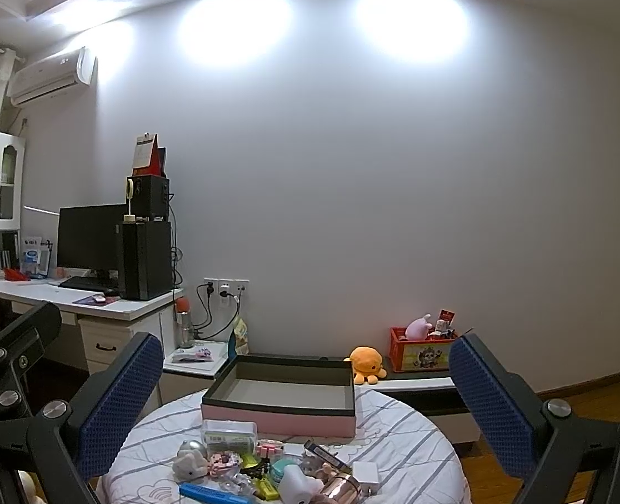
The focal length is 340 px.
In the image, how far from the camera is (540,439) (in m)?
0.061

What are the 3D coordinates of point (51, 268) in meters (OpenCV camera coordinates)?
(-1.691, 0.127, 1.778)

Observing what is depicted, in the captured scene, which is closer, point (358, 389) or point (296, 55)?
point (358, 389)

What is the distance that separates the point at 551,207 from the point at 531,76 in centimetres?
78.8

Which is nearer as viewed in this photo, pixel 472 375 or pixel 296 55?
pixel 472 375

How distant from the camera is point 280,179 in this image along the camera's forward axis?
1.660 m

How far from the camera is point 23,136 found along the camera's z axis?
179.2 cm

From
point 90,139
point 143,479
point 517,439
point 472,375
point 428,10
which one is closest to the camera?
point 517,439

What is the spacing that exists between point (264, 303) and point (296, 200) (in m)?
0.535

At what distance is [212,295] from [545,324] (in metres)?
1.866

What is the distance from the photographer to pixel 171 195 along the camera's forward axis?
1.708 metres

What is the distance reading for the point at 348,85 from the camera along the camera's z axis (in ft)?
5.272

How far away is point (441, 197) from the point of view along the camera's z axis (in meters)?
1.611

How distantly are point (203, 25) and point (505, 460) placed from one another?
221.4 cm

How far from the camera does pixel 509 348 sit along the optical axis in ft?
5.333

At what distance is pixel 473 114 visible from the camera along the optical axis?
5.143ft

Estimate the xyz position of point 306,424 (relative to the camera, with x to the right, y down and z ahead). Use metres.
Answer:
(-0.005, 0.296, 0.535)

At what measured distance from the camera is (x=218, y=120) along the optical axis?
65.57 inches

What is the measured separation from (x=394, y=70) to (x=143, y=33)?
1.587 meters

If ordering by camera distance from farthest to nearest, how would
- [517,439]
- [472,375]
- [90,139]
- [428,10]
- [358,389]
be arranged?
[90,139]
[428,10]
[358,389]
[472,375]
[517,439]

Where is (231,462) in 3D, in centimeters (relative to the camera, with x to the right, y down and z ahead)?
(-11.1, 30.7, 42.1)

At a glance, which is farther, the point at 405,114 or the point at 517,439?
the point at 405,114

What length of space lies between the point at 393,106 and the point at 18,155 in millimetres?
2550
